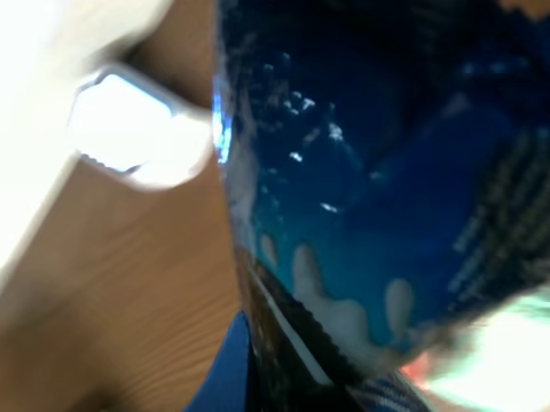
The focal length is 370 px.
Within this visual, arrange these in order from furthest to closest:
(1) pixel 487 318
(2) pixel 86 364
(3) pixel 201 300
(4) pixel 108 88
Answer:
(2) pixel 86 364
(3) pixel 201 300
(4) pixel 108 88
(1) pixel 487 318

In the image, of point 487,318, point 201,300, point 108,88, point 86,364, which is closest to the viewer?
point 487,318

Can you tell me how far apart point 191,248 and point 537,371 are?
1.211ft

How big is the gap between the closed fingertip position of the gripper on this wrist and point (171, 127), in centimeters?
29.8

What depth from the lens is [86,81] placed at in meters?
0.405

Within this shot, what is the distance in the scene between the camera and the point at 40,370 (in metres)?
0.705

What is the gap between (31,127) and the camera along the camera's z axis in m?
0.406

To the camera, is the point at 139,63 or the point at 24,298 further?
the point at 24,298

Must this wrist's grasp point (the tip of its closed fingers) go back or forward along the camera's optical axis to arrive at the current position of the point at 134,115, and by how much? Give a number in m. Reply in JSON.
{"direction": "forward", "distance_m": 0.263}

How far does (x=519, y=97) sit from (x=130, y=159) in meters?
0.340

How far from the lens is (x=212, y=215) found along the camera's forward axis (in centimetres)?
44.3

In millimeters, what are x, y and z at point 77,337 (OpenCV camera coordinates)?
(-341, 226, 625)

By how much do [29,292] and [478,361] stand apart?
71.6 cm

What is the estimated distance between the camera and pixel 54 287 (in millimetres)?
627

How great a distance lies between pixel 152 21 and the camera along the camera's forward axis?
40.6cm

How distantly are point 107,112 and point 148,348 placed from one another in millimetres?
357

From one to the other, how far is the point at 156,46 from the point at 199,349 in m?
0.388

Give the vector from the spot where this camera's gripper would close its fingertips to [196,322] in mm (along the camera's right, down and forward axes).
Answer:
(-101, 120, 396)

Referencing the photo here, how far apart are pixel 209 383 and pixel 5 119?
42.8 centimetres

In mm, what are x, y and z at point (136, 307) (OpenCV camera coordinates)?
(-203, 149, 539)

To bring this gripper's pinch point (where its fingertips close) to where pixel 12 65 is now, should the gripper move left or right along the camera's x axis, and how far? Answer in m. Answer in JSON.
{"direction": "left", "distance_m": 0.236}

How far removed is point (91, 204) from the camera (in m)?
0.539

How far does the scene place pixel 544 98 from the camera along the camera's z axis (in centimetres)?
25.9

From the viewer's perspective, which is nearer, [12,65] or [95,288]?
[12,65]

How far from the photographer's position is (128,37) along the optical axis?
15.66 inches

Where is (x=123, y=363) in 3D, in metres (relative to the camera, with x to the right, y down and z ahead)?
(-0.242, 0.251, 0.581)

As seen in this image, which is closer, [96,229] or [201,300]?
[201,300]
